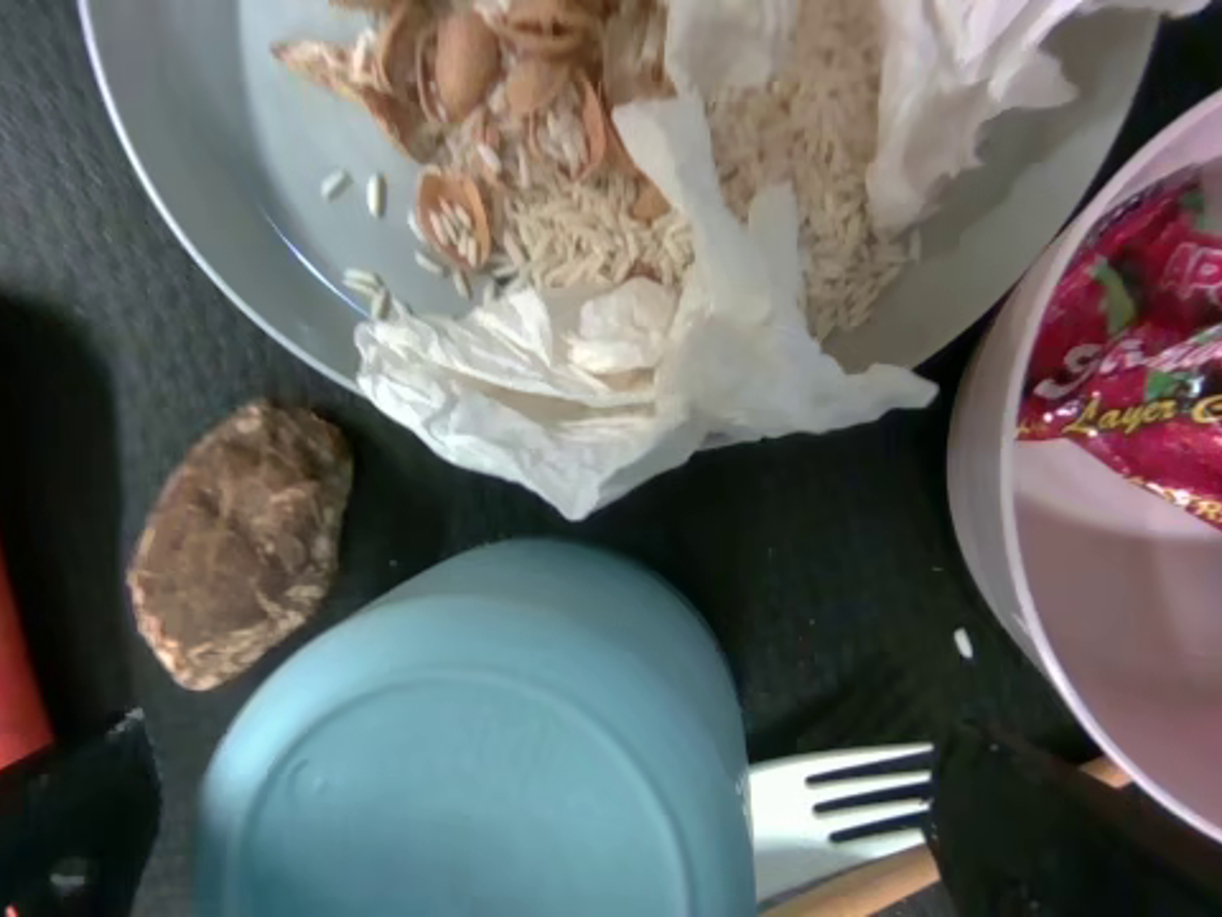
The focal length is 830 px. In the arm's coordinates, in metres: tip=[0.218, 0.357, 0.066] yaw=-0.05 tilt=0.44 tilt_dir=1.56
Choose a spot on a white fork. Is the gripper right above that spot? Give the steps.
White fork: at (803, 854)
Going straight down, the gripper lands at: (543, 760)
Gap right in the picture ≈ 0.049 m
Gap up in the picture ≈ -0.042 m
Picture right, in the arm's axes = (cos(yaw), sin(yaw)) = (cos(-0.05), sin(-0.05)) = (0.999, -0.050)
Picture up, in the arm's axes = (-sin(yaw), cos(yaw)) = (0.050, 0.999)
Move = gap right * picture right + gap up * picture up = 0.049 * (0.999, -0.050) + (-0.042) * (0.050, 0.999) = (0.047, -0.044) m
New position = tip + move = (0.218, 0.357) + (0.047, -0.044) = (0.265, 0.313) m
Length of the move = sqrt(0.047^2 + (-0.044)^2) = 0.064 m
Lined up (within 0.02 m)? 0.064 >= 0.02, so no
